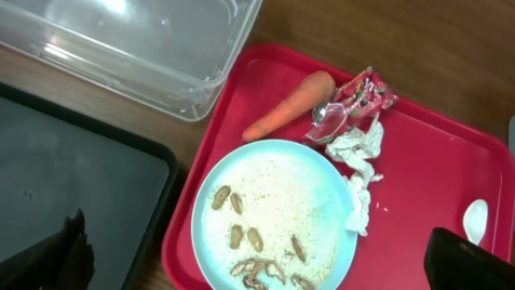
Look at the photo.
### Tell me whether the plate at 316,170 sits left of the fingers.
no

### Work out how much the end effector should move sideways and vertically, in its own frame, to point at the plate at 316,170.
67 mm right and 157 mm down

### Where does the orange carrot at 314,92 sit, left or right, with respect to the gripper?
right

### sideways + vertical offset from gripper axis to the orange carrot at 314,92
66 mm right and 78 mm down

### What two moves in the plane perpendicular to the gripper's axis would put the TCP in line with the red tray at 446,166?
248 mm right and 183 mm down

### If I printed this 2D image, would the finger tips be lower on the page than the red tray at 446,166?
yes

